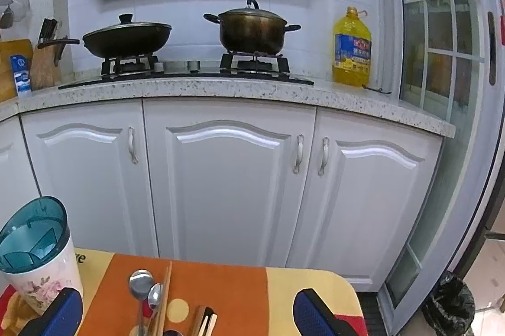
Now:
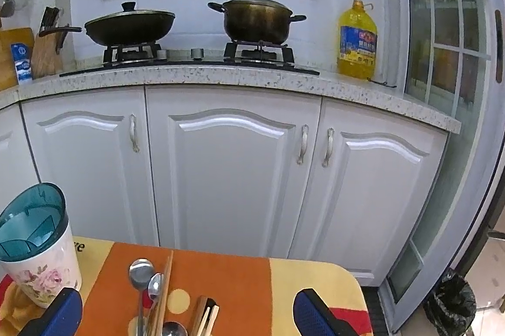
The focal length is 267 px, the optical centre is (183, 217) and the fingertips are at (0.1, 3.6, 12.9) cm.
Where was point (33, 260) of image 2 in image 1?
[37, 272]
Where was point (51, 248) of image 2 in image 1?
[54, 260]
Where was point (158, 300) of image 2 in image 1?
[158, 310]
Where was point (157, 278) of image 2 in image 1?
[156, 288]
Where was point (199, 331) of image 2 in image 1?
out of view
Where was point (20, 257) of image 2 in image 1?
[23, 269]
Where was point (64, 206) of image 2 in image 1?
[65, 220]
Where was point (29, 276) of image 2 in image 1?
[32, 287]
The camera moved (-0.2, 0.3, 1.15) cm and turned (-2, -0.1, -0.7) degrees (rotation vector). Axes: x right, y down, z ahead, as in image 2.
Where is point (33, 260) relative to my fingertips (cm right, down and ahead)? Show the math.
Match in image 1: (37, 272)
Lens distortion: too large to triangulate
Depth ≈ 27.4 cm
Right of the camera ≈ -17.5 cm
Down from the camera ≈ 5.1 cm
From the fingertips = (right, down, depth) − fingertips = (-17.5, 5.1, 27.4) − (0.1, 3.6, 12.9) = (-17.6, 1.5, 14.5) cm
Between the fingers? no
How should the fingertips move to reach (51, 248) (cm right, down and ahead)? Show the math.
Match in image 1: (54, 260)
Lens distortion: too large to triangulate
Depth ≈ 28.8 cm
Right of the camera ≈ -15.6 cm
Down from the camera ≈ 3.6 cm
From the fingertips = (right, down, depth) − fingertips = (-15.6, 3.6, 28.8) − (0.1, 3.6, 12.9) = (-15.7, 0.0, 15.9) cm
Between the fingers? no
